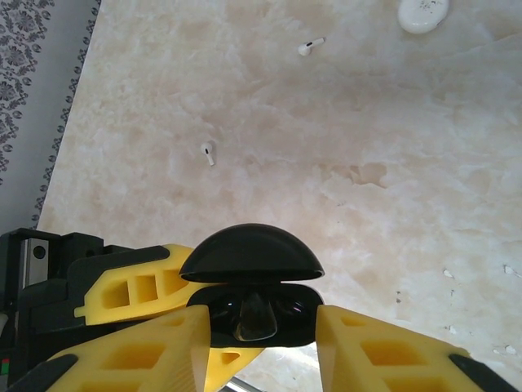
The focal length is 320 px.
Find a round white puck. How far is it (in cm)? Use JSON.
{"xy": [423, 14], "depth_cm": 33.8}
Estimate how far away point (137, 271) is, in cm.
12.7
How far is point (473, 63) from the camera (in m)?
0.332
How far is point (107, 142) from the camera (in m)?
0.517
